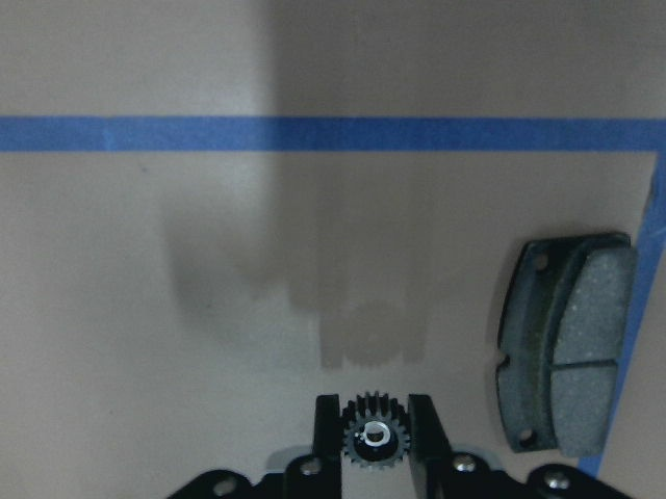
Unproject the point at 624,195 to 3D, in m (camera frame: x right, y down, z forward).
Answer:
(0.093, -0.018, 0.155)

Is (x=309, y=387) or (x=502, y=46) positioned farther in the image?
(x=309, y=387)

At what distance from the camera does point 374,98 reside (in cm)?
13.9

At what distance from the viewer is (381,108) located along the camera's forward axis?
0.460 ft

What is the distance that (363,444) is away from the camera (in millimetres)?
131

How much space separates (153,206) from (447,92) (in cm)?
9.4

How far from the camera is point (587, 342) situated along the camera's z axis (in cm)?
16.4

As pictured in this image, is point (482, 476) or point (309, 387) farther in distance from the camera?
point (309, 387)

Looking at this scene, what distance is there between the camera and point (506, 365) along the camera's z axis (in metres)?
0.174

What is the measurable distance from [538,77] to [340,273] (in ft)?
0.274

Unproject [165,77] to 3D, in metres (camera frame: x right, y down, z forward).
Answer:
(-0.047, -0.048, 0.133)

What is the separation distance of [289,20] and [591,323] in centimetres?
13.5

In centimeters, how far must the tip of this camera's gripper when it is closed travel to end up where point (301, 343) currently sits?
3.6

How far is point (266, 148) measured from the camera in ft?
0.467

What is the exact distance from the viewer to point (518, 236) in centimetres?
15.8

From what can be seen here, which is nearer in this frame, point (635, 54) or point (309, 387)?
point (635, 54)

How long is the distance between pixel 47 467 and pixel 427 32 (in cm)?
20.1

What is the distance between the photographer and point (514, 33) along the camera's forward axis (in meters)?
0.135

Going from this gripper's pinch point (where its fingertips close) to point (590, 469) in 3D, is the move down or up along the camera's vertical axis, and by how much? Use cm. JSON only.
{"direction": "down", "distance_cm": 3.4}

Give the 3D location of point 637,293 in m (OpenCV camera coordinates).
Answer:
(0.106, 0.015, 0.170)

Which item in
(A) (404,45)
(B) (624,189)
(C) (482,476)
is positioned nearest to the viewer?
(C) (482,476)

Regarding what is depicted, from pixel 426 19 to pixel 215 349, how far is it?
12.3 cm

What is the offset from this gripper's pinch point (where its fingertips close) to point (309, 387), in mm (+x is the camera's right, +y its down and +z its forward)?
(-22, -8, 15)

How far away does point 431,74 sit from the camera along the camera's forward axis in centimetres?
13.8

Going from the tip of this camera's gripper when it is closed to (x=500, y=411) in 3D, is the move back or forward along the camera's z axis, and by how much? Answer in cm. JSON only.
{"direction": "forward", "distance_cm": 2.4}

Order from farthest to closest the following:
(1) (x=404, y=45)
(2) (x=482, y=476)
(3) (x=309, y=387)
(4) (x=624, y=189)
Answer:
(3) (x=309, y=387) > (4) (x=624, y=189) > (1) (x=404, y=45) > (2) (x=482, y=476)
